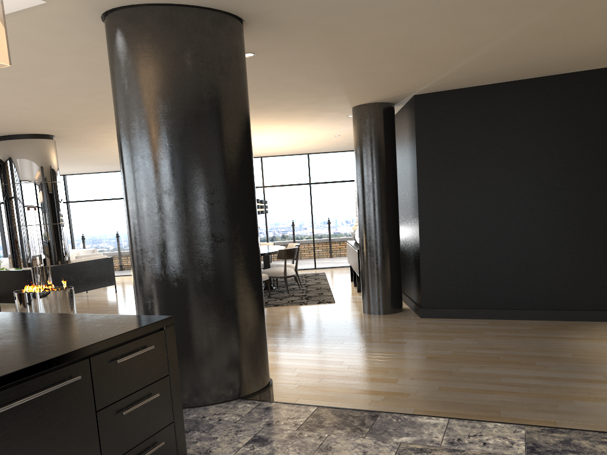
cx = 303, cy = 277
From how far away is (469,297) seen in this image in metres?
6.38

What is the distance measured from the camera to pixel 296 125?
8.00 meters

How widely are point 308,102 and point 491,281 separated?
3.08 metres

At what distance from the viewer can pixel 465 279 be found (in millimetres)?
6364

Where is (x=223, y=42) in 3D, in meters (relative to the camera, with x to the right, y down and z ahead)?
(-0.51, -1.49, 3.32)

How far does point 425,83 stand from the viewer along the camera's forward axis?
5736 mm

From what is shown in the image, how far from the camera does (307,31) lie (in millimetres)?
3774

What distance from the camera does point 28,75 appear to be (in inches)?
174

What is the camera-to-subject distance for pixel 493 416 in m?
3.52

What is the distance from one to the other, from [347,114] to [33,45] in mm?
4491

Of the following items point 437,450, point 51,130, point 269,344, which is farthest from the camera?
point 51,130

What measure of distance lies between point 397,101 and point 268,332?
3.33 m

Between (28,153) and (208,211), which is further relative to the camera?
(28,153)

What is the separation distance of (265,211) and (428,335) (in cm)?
550

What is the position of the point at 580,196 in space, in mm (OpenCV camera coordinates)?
(3049, -896, 5769)

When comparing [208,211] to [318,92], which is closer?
[208,211]

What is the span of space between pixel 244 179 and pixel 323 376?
1.96 metres

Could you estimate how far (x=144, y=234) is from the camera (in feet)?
10.9

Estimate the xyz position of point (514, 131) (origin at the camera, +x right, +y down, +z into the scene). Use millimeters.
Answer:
(2385, -1651, 5922)

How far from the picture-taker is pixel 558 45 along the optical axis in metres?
4.58

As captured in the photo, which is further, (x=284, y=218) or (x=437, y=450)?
(x=284, y=218)

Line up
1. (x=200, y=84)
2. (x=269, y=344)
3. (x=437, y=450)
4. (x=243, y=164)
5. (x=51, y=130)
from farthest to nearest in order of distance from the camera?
(x=51, y=130), (x=269, y=344), (x=243, y=164), (x=200, y=84), (x=437, y=450)

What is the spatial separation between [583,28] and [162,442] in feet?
14.2
